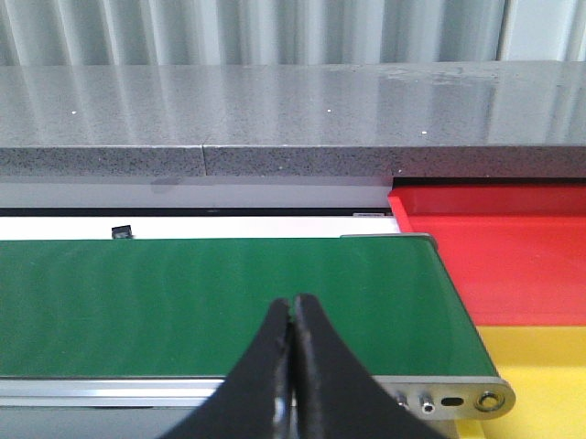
Quick one: is the red plastic tray at [511, 241] leftward of the tool tip? (yes/no)
no
What is the projected distance from the fingertips to the red plastic tray at [511, 241] along the approach direction? Measure in mm. Just the number.
350
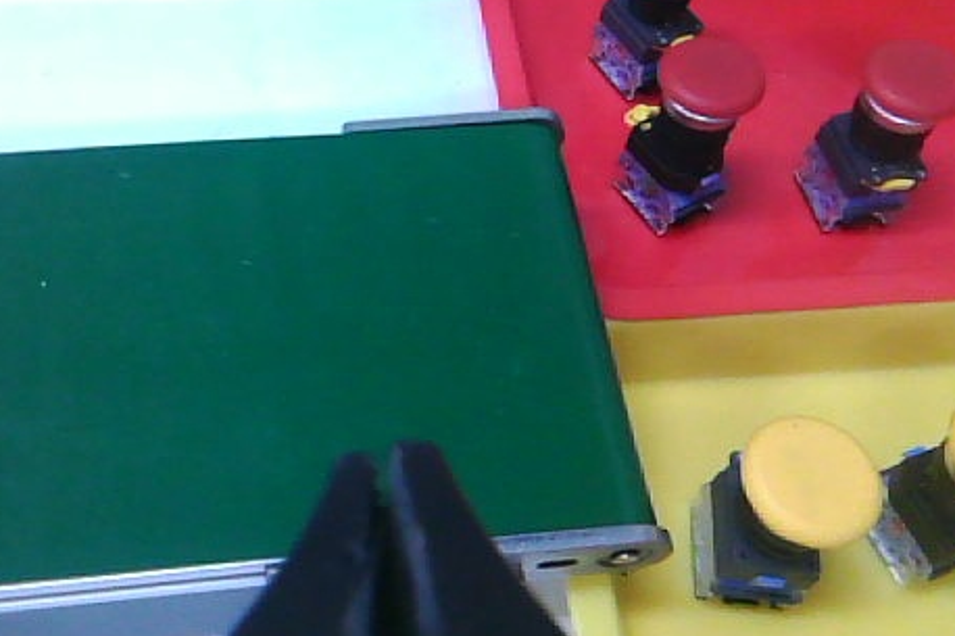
Quick one: is the yellow-capped button at [810, 480] leftward of the tool tip? (yes/no)
no
What is the projected distance from the fingertips to the yellow-capped button at [810, 480] along the approach direction? Measure in mm. Just the number.
147
